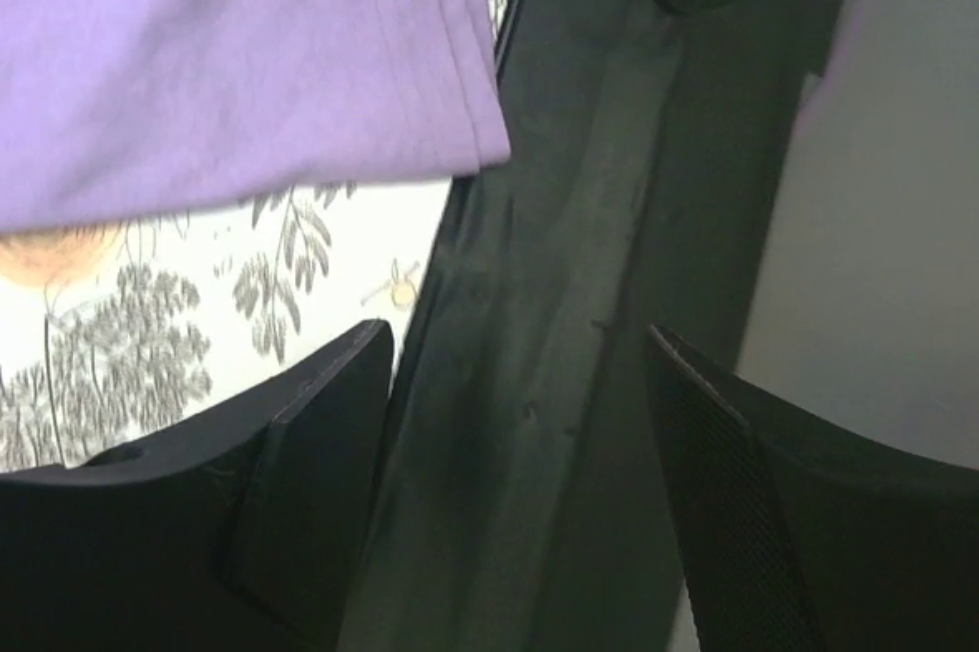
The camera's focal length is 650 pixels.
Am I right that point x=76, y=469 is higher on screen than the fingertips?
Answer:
Nope.
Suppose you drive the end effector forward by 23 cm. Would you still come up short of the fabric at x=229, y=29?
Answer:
Nope.
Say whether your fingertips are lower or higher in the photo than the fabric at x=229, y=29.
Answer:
In the photo, the fingertips appear lower than the fabric at x=229, y=29.
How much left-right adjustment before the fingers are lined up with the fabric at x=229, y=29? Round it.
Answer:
3 in left, more or less.
